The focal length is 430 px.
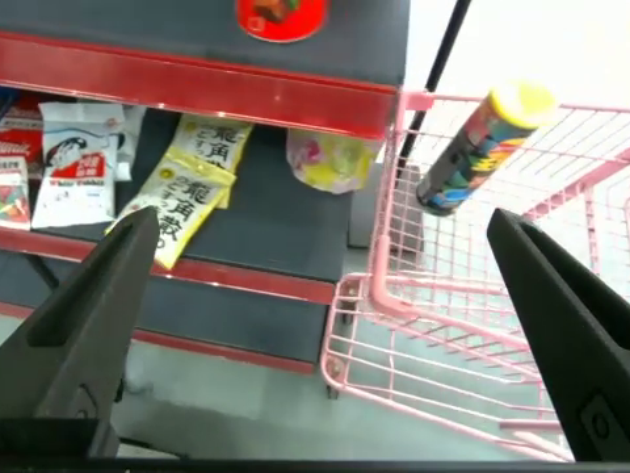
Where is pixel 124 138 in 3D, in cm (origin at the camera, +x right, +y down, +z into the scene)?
(-32.7, -16.7, 71.6)

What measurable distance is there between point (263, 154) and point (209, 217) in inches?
5.86

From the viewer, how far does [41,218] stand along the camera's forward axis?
665mm

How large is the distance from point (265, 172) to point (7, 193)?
0.423 m

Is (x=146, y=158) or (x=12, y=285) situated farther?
(x=12, y=285)

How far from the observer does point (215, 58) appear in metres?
0.295

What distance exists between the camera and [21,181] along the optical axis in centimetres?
66.8

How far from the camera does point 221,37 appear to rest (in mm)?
299

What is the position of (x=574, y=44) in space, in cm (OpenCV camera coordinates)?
(95.7, -71.3, 164.7)

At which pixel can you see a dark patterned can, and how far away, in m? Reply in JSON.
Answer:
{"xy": [467, 145], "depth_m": 0.505}

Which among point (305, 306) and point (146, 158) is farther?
point (305, 306)

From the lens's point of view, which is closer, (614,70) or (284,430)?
(284,430)

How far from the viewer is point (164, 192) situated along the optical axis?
683mm

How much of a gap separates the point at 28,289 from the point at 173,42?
3.190 ft

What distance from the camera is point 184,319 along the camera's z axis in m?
1.006

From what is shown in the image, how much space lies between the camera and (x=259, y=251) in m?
0.682

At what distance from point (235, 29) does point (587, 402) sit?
0.997 ft

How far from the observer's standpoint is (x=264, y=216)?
706 millimetres
